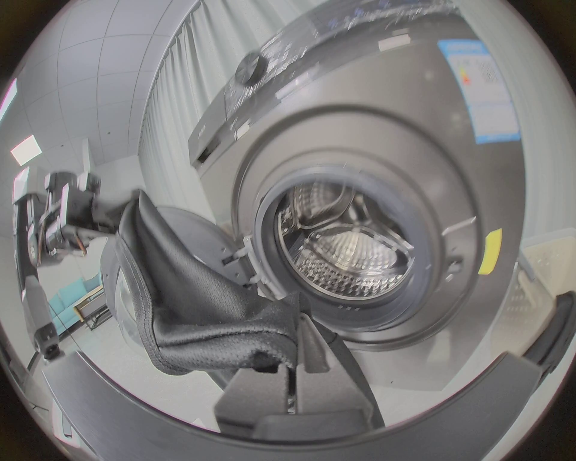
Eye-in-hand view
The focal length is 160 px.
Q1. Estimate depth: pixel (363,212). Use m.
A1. 0.458 m.

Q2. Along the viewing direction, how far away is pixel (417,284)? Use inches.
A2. 6.8 in.

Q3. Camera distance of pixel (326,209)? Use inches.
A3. 21.2 in.

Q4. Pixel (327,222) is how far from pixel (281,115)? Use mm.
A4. 422 mm.

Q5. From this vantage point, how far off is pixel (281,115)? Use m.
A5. 0.183 m.

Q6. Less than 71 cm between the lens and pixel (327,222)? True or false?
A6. True.

